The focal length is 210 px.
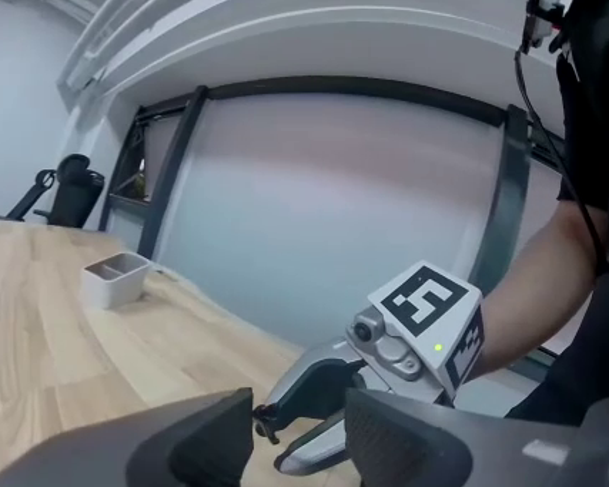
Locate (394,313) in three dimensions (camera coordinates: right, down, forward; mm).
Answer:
(71, 53, 154)

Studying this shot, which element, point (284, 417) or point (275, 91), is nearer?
point (284, 417)

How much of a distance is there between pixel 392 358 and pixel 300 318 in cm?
81.7

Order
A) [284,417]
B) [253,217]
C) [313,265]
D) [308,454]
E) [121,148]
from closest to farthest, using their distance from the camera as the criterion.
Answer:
[308,454], [284,417], [313,265], [253,217], [121,148]

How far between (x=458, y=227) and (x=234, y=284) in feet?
3.430

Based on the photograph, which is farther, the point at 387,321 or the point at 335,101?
the point at 335,101

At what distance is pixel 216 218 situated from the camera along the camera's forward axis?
1175 millimetres

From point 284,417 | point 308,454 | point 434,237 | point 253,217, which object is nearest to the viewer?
point 308,454

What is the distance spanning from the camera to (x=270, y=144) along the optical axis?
1.116 meters

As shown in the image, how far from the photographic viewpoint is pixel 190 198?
1.281 meters

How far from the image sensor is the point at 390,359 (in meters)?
0.138

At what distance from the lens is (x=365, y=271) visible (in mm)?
843

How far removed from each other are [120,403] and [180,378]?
0.092 metres

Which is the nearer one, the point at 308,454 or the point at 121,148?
the point at 308,454

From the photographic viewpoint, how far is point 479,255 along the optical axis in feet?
2.084

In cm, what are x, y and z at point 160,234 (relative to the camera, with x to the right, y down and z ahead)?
(-98.2, -9.6, 132.6)

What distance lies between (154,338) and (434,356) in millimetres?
401

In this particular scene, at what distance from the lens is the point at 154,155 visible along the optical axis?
5.391 feet

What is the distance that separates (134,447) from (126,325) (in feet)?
1.293

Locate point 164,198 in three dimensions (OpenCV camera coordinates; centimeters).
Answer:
(-92.5, -33.3, 130.8)

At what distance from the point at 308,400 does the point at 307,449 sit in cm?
5.7

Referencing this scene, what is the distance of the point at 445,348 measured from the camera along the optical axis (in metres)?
0.108

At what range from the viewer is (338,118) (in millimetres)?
996
